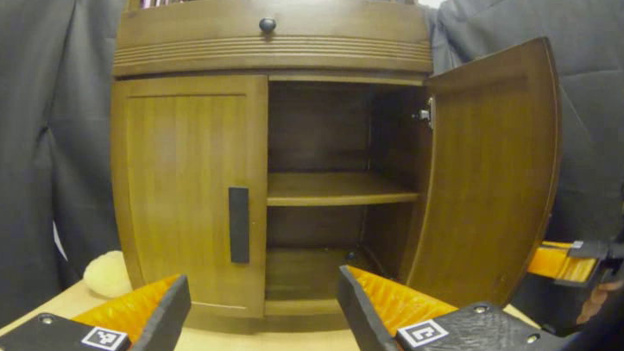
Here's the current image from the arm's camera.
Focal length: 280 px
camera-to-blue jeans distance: Can't see any blue jeans.
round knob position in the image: (267, 25)
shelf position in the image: (341, 188)
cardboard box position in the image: Not in the image.
